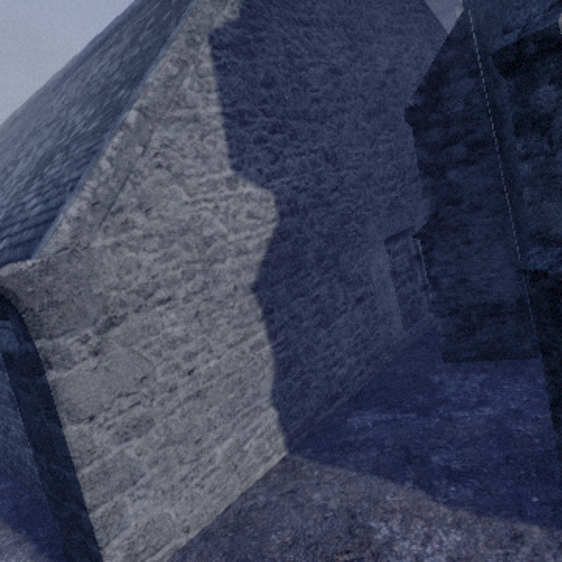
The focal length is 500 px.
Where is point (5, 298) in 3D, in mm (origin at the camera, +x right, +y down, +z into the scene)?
(-2426, 136, 4300)

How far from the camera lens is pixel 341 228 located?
319 inches

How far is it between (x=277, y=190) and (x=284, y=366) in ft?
7.97

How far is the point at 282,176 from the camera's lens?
7052 millimetres

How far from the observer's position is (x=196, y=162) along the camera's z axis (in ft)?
19.3

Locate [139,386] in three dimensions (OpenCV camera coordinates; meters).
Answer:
(-1.47, 1.06, 5.16)

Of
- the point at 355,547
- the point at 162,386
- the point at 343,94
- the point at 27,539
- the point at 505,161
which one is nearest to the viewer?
the point at 355,547

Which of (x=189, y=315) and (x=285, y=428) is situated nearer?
(x=189, y=315)

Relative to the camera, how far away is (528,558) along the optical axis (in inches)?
171

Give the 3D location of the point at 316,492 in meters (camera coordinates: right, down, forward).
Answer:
(0.39, 2.36, 5.85)

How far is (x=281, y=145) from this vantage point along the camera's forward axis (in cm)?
707

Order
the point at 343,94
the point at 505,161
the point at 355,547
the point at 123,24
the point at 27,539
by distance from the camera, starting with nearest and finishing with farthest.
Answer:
the point at 355,547 < the point at 27,539 < the point at 505,161 < the point at 343,94 < the point at 123,24

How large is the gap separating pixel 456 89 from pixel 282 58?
2.59m

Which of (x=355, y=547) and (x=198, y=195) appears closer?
(x=355, y=547)

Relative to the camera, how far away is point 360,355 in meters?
8.24

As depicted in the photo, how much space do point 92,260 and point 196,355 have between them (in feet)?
5.40

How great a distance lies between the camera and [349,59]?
865 centimetres

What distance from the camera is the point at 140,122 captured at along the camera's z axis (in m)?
5.35

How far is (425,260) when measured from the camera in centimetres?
803

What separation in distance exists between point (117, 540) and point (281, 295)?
134 inches

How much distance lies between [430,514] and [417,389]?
274 centimetres

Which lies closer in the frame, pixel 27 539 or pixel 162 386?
pixel 162 386

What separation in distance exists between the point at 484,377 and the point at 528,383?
619mm
